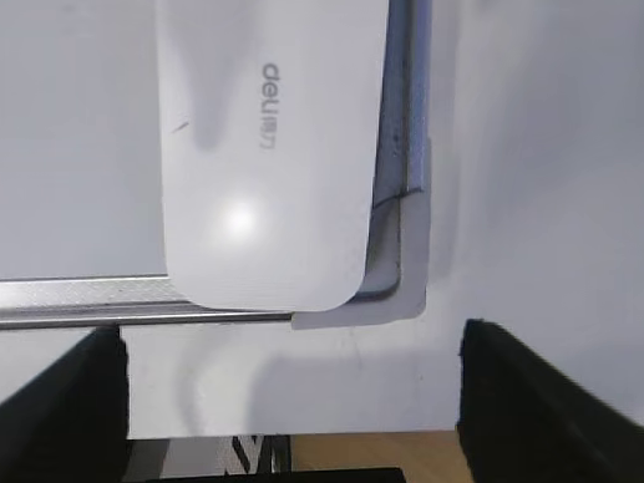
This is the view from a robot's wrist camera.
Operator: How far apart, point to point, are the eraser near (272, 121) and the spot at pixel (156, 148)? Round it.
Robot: 0.05 m
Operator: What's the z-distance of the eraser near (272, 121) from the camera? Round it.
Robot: 0.17 m
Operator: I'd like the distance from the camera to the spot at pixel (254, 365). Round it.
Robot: 0.24 m
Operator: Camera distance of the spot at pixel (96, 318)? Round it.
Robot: 0.22 m
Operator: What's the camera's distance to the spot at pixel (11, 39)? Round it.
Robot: 0.19 m
